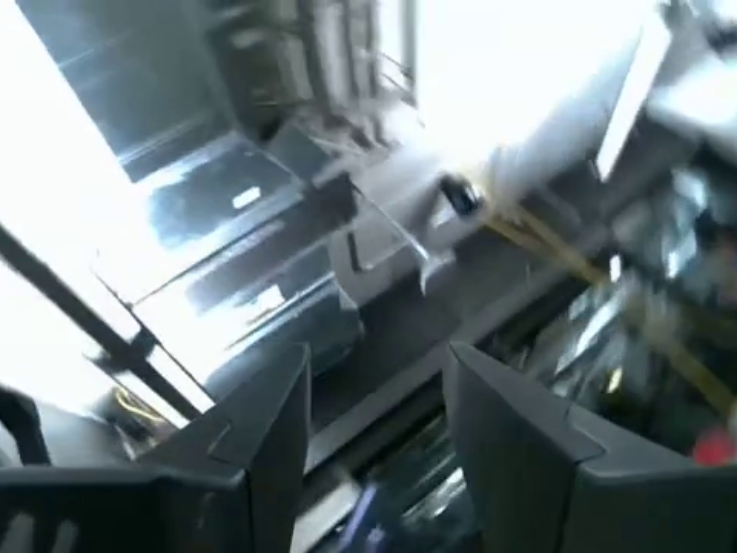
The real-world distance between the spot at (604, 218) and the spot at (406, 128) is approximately one hundred fifty-two centimetres.
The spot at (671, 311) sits three hundred twenty-five centimetres from the camera.
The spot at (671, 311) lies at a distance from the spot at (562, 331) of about sixty-seven centimetres.
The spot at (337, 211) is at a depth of two hundred eighty-two centimetres.
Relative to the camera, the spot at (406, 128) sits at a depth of two hundred seventy-seven centimetres.
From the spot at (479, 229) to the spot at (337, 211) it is one hundred seventeen centimetres.
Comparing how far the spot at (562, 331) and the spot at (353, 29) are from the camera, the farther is the spot at (562, 331).
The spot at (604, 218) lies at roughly three hundred thirty-five centimetres from the camera.
